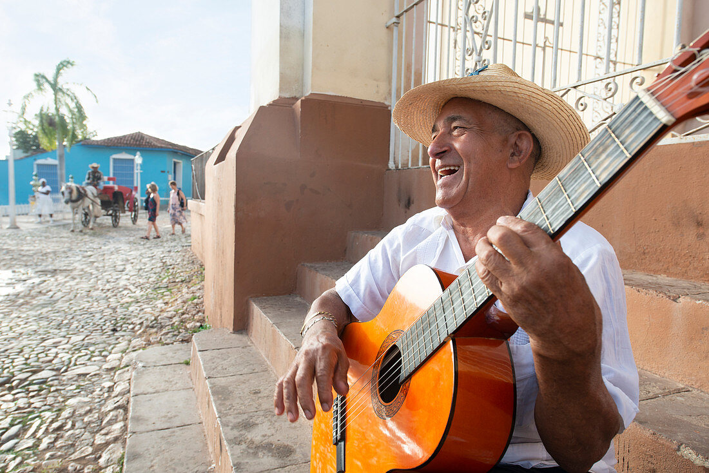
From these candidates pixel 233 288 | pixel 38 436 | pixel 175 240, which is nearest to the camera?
pixel 38 436

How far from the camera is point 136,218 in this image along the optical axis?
17453 mm

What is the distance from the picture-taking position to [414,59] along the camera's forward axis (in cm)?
383

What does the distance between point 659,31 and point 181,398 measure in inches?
231

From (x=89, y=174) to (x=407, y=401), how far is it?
18.6 metres

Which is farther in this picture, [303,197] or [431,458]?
[303,197]

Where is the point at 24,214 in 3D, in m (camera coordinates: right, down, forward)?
(-16.67, -1.09, 22.53)

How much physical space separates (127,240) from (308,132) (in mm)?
10597

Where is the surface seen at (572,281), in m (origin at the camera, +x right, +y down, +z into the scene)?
(0.43, 0.09, 0.87)

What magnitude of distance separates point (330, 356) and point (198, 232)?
8242 millimetres

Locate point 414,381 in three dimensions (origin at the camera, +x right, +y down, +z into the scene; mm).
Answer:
(157, 382, 1179)

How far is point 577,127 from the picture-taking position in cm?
156

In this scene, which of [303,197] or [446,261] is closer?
[446,261]

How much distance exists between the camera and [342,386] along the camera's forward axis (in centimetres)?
146

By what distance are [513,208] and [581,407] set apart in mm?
763

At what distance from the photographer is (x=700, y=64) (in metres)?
0.70

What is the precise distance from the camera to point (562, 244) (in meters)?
1.27

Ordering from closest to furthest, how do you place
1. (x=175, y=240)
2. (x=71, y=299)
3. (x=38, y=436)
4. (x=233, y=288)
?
(x=38, y=436) < (x=233, y=288) < (x=71, y=299) < (x=175, y=240)

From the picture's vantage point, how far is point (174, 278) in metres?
7.50

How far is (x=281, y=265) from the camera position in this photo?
3744 millimetres

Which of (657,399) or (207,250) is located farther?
(207,250)

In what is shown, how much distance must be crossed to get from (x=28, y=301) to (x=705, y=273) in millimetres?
7168

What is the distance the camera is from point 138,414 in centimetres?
284
